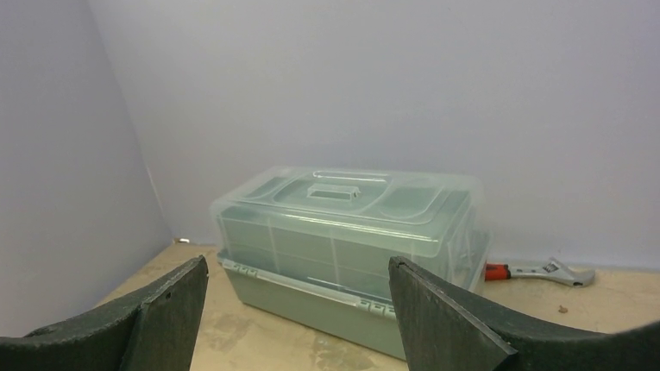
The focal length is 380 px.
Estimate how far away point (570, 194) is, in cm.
61.4
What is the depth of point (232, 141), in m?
0.84
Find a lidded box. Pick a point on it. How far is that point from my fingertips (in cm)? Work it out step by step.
Where the fingertips would meet: at (298, 256), depth ≈ 14.8 cm
Lidded box: at (344, 236), depth ≈ 48.5 cm
Forward = object depth - fingertip depth = 48.5 - 14.8 = 33.7 cm
Right of the fingertips ≈ 5.6 cm
Down from the fingertips ≈ 3.4 cm
Distance = √(forward² + right² + down²) = √(33.7² + 5.6² + 3.4²) = 34.3 cm
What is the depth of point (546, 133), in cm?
59.2
